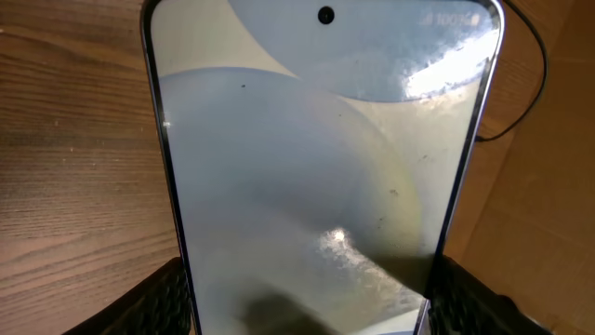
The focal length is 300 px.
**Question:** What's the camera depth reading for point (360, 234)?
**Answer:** From the viewpoint of this photo, point (360, 234) is 86 millimetres away.

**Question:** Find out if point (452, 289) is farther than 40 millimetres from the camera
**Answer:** yep

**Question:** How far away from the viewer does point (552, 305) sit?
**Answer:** In camera coordinates, point (552, 305) has a depth of 717 millimetres.

